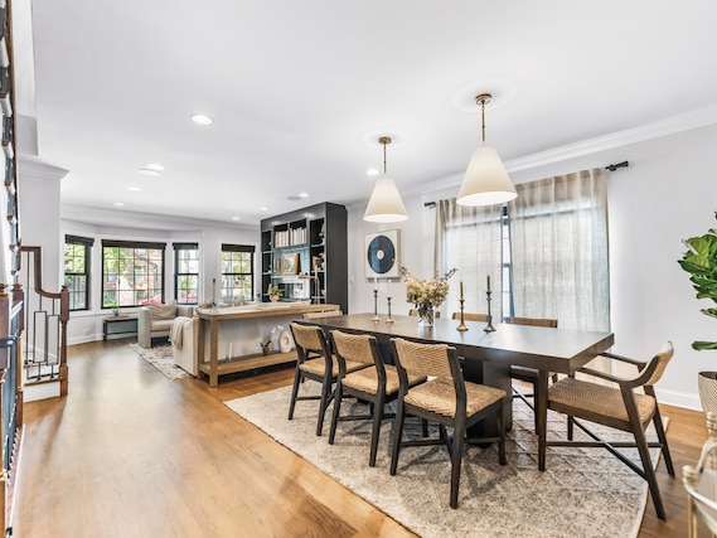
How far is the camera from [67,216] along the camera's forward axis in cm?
627

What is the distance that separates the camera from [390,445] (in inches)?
93.3

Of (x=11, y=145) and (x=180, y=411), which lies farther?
(x=180, y=411)

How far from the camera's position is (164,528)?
1673 mm

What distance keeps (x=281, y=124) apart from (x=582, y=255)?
3.08 metres

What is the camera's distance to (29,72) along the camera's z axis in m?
2.51

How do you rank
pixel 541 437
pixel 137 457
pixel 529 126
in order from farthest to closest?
pixel 529 126 > pixel 137 457 > pixel 541 437

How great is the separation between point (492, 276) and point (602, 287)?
1.11m

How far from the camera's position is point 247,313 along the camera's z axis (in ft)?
13.2

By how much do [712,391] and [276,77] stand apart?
3.73m

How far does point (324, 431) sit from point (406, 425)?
649mm

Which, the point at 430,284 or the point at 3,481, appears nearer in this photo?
the point at 3,481

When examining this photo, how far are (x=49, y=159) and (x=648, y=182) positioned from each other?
602 cm

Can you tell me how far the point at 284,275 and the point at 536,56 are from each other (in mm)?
5475

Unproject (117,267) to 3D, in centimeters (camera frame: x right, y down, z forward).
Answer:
(-496, -3, 741)

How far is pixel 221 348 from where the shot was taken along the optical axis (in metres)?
4.21

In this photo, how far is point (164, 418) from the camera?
298 centimetres

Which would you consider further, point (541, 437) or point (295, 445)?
point (295, 445)

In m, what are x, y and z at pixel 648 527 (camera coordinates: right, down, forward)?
(1.35, 1.20, 1.54)

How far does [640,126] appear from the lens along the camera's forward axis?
9.58 feet

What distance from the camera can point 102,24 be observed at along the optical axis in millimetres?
1832

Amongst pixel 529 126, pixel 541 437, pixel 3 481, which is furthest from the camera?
pixel 529 126

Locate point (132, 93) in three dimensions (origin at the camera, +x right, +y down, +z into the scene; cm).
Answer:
(-157, -123, 250)
